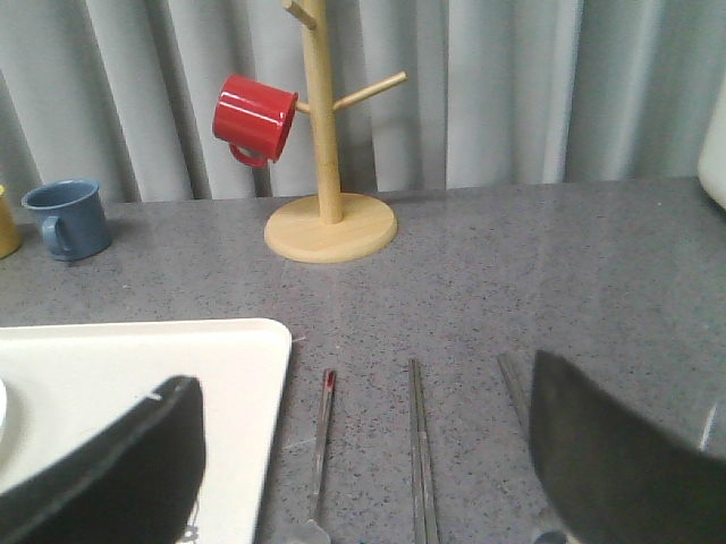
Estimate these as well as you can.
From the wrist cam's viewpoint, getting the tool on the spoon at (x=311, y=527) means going down.
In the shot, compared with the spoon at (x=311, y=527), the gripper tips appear higher.
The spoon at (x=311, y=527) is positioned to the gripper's left.
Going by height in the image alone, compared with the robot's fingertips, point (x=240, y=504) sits lower.
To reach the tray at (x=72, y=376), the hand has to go left.
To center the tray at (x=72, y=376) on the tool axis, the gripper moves 9.0 inches to the left and 6.7 inches down.
